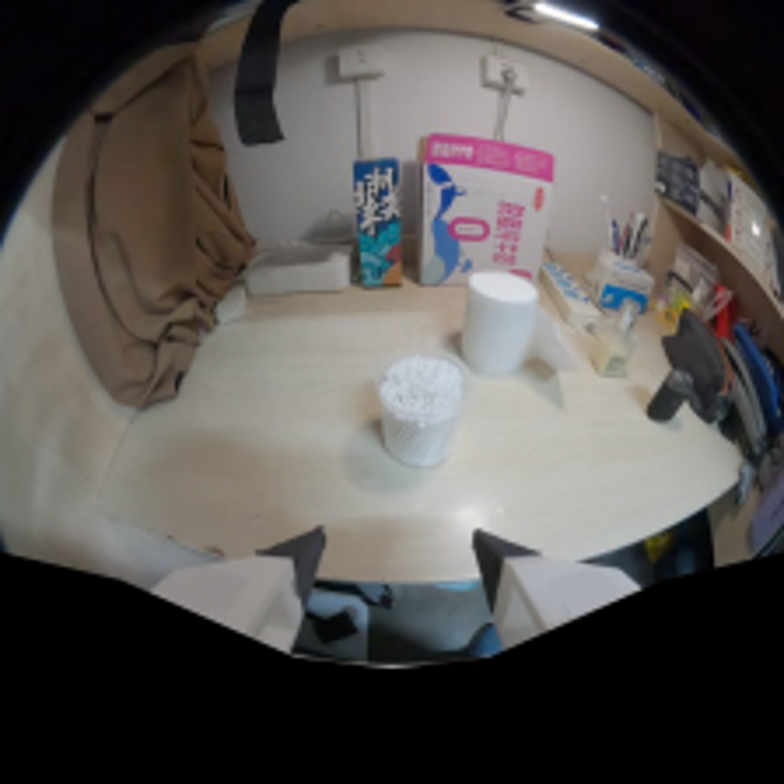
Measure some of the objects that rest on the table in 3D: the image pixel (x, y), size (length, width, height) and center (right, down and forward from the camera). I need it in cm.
- cotton swab container: [421, 397]; [7.3, 7.3, 7.8]; [2.6, 2.0, 27.5] cm

